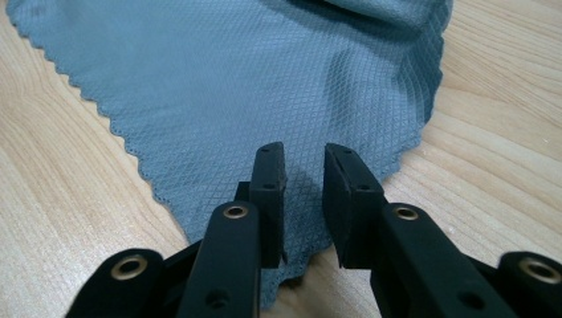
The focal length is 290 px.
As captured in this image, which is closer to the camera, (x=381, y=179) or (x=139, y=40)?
(x=381, y=179)

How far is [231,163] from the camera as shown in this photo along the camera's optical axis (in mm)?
105

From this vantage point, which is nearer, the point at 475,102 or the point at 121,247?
the point at 121,247

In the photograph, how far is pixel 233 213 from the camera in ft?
0.229

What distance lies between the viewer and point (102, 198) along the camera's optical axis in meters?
0.111

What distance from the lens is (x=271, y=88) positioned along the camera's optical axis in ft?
0.458

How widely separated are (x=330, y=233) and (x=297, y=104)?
6.0 centimetres

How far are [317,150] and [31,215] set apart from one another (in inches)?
4.33

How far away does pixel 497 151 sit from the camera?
12.4 cm

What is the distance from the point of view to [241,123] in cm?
11.7

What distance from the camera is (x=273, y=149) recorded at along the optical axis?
93 millimetres

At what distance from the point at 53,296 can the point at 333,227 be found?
0.093 m

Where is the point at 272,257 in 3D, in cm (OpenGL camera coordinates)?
(-0.2, -2.5, -7.2)

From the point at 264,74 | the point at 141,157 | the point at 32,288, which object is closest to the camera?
the point at 32,288

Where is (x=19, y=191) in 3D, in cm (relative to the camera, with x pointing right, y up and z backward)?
(-10.2, -1.3, -11.2)

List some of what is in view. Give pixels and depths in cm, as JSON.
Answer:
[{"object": "cloth", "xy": [265, 86], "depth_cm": 14.0}]

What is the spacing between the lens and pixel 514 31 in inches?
6.56

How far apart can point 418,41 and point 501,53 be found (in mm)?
57
